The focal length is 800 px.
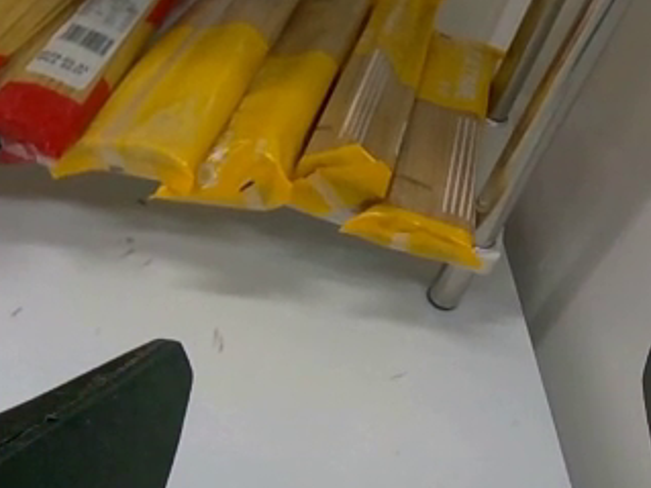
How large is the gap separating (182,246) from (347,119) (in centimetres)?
15.1

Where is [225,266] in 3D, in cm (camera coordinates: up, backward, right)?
(-1.6, -57.4, -6.8)

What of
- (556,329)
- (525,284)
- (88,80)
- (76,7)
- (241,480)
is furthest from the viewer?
(525,284)

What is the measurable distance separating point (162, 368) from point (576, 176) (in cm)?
53.8

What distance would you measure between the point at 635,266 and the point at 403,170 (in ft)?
0.574

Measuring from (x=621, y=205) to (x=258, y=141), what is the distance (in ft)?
0.867

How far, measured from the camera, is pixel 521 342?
597 mm

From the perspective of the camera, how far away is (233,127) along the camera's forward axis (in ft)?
1.694

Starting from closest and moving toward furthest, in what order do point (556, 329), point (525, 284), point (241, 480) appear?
point (241, 480) → point (556, 329) → point (525, 284)

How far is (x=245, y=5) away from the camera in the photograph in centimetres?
59.4

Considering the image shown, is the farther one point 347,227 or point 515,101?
point 515,101

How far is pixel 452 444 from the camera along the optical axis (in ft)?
1.700

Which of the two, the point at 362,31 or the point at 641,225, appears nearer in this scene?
the point at 641,225

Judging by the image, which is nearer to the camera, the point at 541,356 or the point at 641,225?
the point at 641,225

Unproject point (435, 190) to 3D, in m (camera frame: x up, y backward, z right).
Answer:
(0.035, -0.534, 0.074)

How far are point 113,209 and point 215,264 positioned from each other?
0.081m

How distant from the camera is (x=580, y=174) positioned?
2.032 feet

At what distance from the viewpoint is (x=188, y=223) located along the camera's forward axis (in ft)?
1.948

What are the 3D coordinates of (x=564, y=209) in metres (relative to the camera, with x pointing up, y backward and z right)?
(0.028, -0.638, 0.195)

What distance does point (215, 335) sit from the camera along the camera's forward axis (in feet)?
1.742

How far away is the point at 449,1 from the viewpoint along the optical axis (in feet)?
2.601

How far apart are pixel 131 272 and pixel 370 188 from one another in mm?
168

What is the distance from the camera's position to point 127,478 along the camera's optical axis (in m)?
0.130
